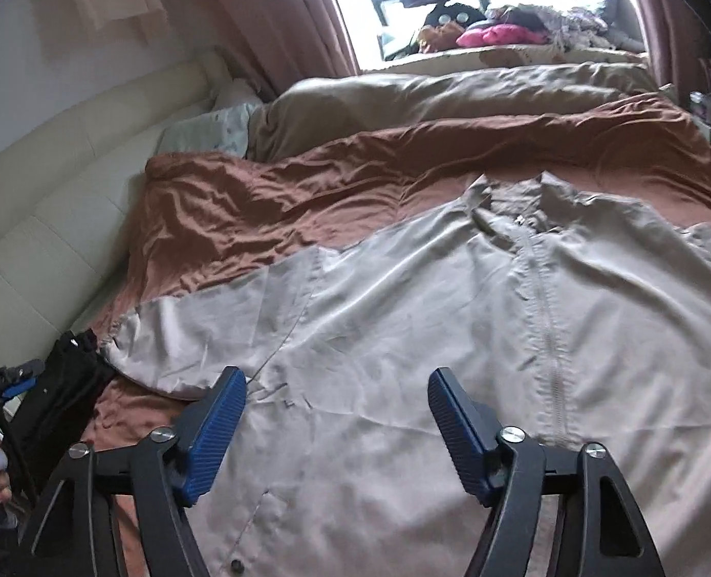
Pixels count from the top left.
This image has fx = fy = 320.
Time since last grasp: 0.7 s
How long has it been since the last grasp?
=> 0.7 seconds
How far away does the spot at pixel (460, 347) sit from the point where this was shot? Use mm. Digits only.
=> 348
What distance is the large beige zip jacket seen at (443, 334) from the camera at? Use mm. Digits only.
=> 374
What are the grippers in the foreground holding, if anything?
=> Nothing, they are open and empty
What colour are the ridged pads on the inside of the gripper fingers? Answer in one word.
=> Blue
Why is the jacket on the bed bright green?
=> The jacket isn't bright green; it is beige.
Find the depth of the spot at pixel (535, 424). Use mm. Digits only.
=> 242
